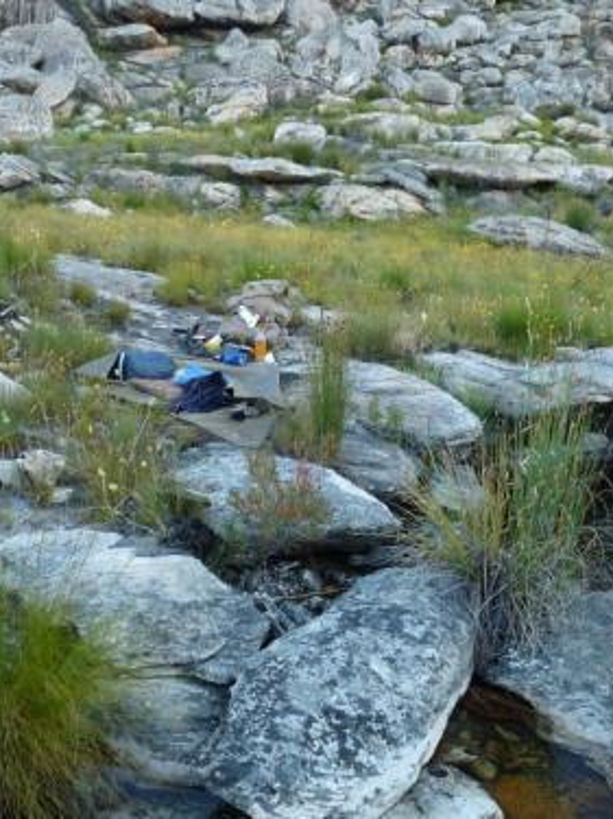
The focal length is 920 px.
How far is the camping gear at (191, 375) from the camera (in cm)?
527.3
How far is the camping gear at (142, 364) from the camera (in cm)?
529.7
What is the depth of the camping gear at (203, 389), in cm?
500.0
